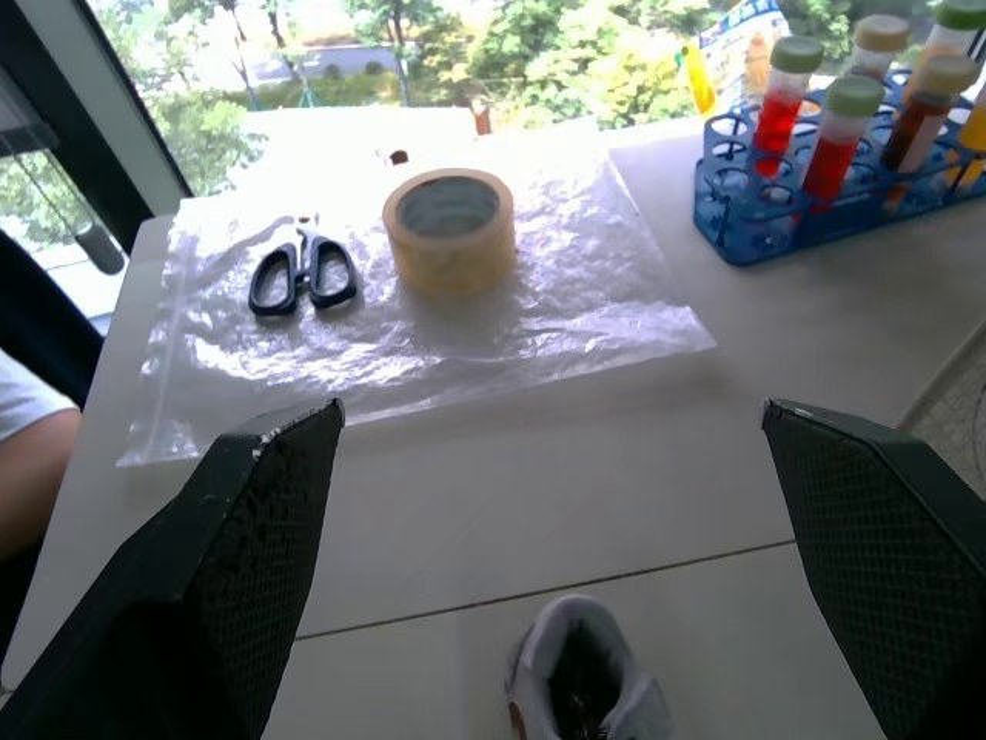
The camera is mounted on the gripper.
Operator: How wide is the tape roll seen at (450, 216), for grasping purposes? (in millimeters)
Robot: 91 millimeters
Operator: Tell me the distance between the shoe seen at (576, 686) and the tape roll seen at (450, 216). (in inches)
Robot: 13.2 inches
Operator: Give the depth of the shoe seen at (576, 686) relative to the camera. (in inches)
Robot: 9.4 inches
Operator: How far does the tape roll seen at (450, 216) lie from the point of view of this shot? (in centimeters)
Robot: 46.5 centimeters
